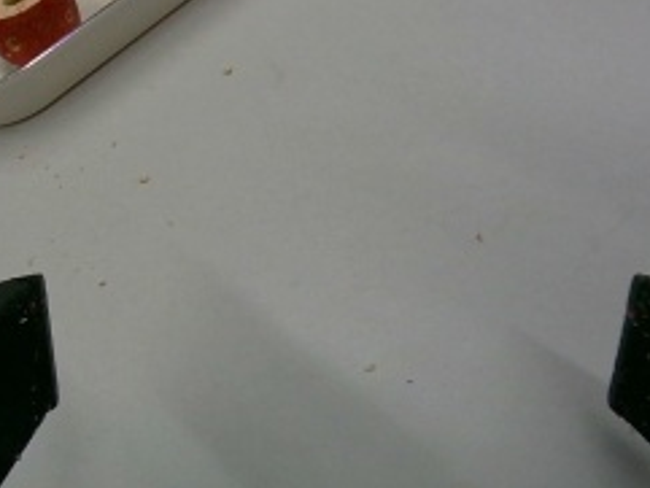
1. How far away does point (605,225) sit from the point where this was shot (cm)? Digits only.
12.9
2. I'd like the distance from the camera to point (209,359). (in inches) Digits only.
4.8
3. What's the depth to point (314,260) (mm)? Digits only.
134
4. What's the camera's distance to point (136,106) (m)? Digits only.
0.172
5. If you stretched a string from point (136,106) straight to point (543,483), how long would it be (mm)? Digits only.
143
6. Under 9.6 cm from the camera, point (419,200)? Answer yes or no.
No
